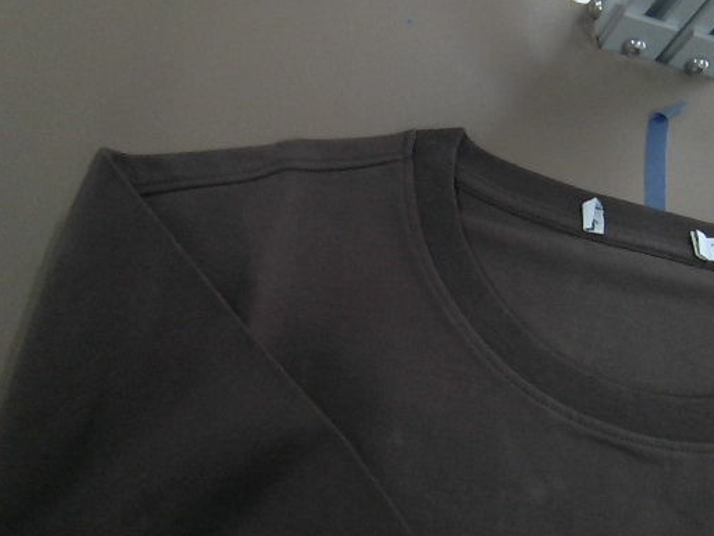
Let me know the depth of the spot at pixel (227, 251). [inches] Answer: That's 9.3in.
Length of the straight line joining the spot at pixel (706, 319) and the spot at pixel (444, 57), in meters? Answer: It comes to 0.158m.
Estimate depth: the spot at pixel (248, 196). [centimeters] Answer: Around 24.6cm.
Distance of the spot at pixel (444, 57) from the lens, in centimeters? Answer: Depth: 29.1cm.
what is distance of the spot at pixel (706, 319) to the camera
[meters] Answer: 0.258m from the camera.
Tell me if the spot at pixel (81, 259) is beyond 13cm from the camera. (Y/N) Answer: Y
